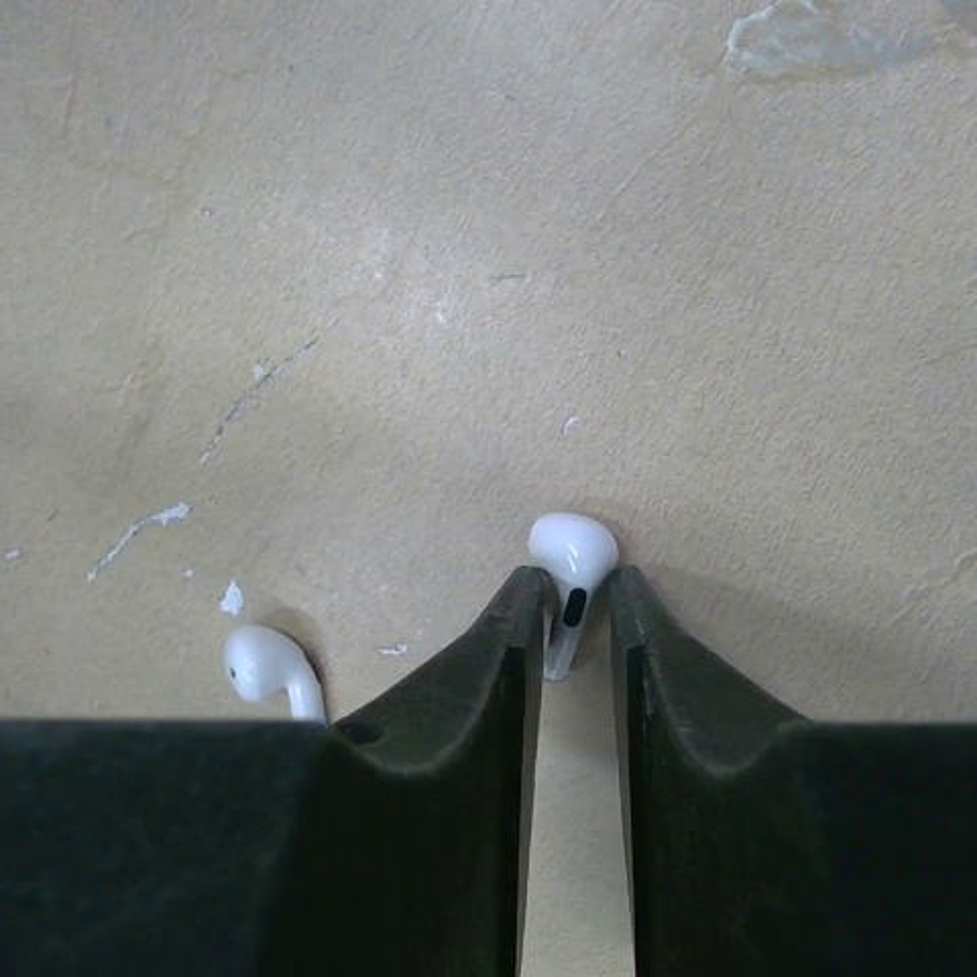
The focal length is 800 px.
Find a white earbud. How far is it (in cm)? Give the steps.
Location: (265, 660)
Endpoints: (224, 652), (318, 685)
Span in the image = √((318 − 224)² + (685 − 652)²) = 100 px
Physical span ≈ 2.0 cm
Distance from the camera = focal length × physical span / span in the image = 800 × 2.0 / 100 = 16.0 cm
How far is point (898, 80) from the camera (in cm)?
13.3
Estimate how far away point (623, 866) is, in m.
0.162
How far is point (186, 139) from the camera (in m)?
0.155
